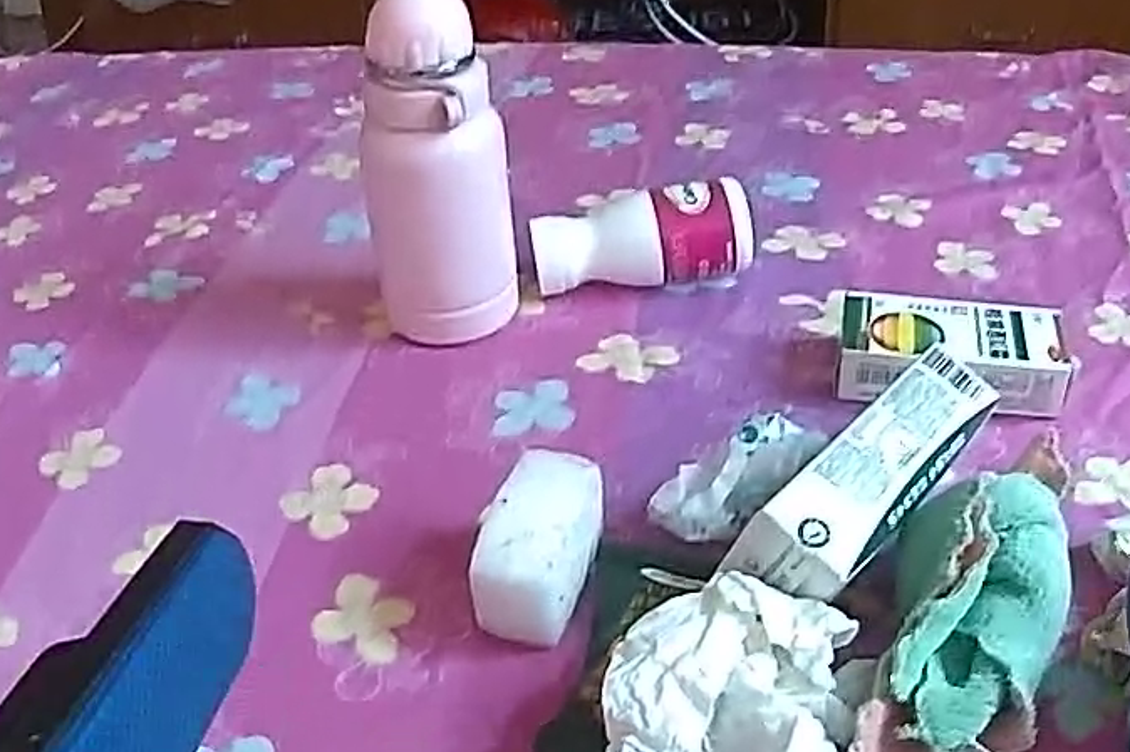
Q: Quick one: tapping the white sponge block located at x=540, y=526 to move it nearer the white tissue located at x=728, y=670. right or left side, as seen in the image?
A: left
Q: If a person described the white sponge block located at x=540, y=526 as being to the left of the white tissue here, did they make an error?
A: no
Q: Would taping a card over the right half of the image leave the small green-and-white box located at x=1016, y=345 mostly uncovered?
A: no
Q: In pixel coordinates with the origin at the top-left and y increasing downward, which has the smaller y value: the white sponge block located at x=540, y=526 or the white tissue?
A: the white sponge block
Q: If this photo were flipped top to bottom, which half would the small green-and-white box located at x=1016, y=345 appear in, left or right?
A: right
